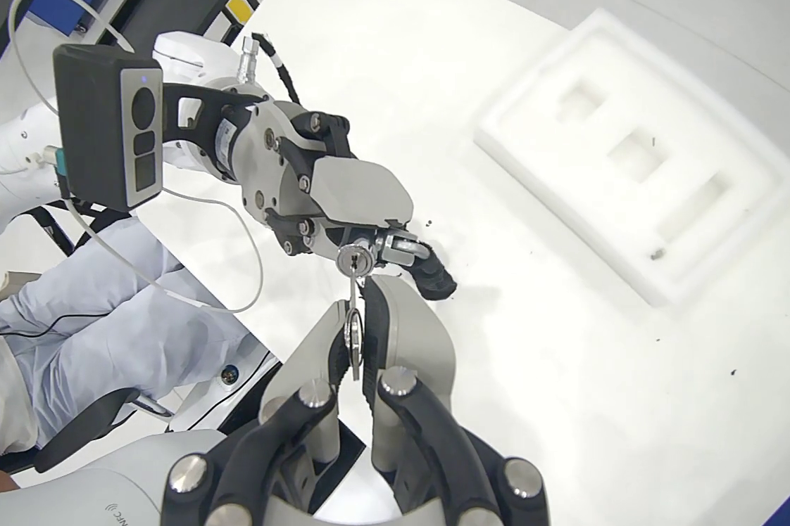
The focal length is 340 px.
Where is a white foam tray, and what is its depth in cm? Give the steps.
Location: (648, 165)
Edge pixels: (570, 227), (703, 84)
Apparent size = sqrt((703 - 570)^2 + (227 - 84)^2) = 195 px
Physical size ≈ 22.0 cm
Distance from the camera = focal length * physical size / apparent size = 340 * 22.0 / 195 = 38.4 cm
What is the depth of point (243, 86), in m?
0.235
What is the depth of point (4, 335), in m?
0.595
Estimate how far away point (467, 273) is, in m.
0.446
